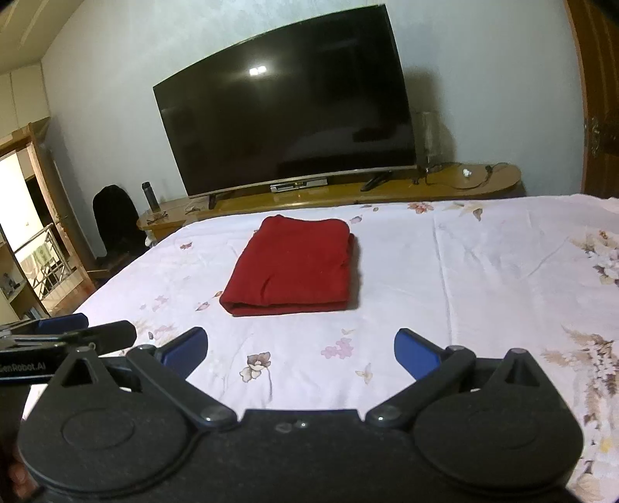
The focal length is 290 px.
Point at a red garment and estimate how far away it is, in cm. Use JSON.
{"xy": [294, 267], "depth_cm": 48.8}
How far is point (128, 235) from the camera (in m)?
2.120
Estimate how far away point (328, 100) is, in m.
0.981
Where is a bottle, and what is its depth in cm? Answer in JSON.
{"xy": [149, 195], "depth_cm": 169.9}
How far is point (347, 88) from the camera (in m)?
0.930
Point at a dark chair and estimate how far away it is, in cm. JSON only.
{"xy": [114, 221], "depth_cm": 204.5}
